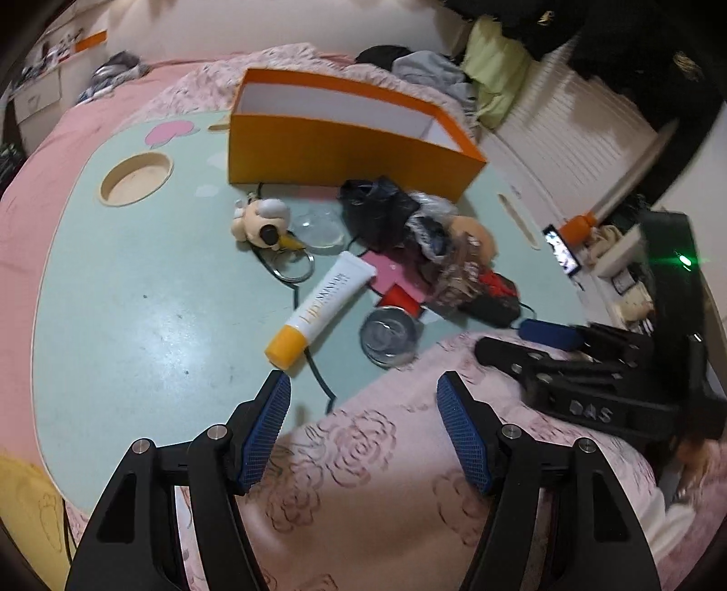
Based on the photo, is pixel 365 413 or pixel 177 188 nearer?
pixel 365 413

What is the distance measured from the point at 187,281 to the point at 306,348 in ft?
0.31

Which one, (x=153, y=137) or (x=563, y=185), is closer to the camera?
(x=153, y=137)

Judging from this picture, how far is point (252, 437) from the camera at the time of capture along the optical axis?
0.240 ft

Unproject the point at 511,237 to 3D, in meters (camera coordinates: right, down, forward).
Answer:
(0.180, -0.081, 0.295)

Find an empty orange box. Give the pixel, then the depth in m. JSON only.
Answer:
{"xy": [345, 149], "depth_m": 0.201}

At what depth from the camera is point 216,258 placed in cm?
17.7

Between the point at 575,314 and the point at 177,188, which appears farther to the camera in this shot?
the point at 575,314

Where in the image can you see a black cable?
[317, 373]

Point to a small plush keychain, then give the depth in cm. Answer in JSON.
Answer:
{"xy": [263, 223], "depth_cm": 16.5}

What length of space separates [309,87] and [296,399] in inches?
11.97

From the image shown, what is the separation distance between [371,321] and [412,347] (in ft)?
0.10

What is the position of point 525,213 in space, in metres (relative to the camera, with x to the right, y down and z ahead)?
(0.238, -0.133, 0.341)

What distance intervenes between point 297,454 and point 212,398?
0.210 ft

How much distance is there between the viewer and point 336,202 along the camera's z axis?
0.23m

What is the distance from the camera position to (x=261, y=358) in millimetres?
157

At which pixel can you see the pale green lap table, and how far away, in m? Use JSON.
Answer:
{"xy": [136, 295], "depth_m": 0.146}

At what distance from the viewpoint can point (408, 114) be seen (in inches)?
11.93

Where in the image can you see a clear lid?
(317, 227)

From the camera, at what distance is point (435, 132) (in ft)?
0.98

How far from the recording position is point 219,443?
66 millimetres

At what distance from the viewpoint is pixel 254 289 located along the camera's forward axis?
6.89 inches

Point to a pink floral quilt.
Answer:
(386, 478)
